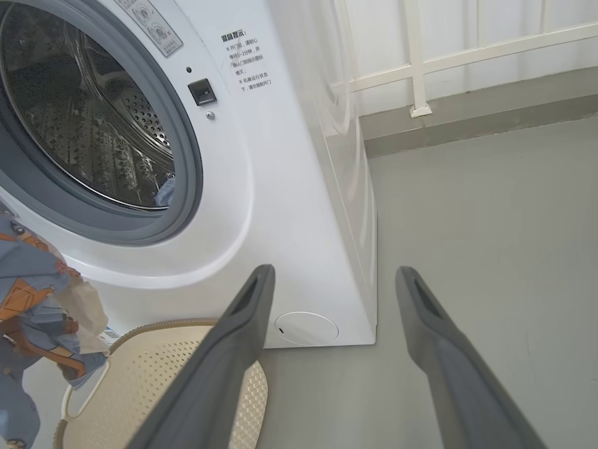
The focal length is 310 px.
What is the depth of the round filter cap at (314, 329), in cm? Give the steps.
Real span ~ 10.7 cm
Edges: (276, 329), (337, 329)
Span in the image = 337 - 276 = 61 px
Distance from the camera = focal length * real span / span in the image = 310 * 10.7 / 61 = 54.4 cm
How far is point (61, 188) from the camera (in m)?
0.472
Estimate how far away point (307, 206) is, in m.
0.348
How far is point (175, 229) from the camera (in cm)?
42.1
